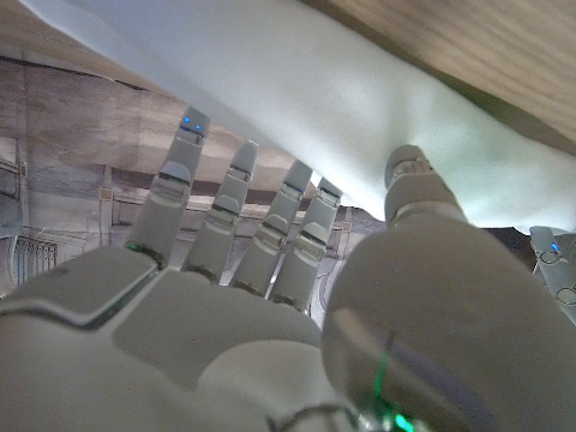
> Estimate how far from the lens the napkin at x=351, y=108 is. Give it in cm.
12.6 cm
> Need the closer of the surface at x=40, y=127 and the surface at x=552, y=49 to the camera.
the surface at x=552, y=49
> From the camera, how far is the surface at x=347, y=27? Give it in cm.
11.1 cm
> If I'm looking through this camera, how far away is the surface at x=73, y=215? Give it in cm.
55.9 cm
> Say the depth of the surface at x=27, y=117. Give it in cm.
50.9 cm
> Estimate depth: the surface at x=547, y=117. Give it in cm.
16.1 cm
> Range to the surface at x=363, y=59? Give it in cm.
11.7 cm
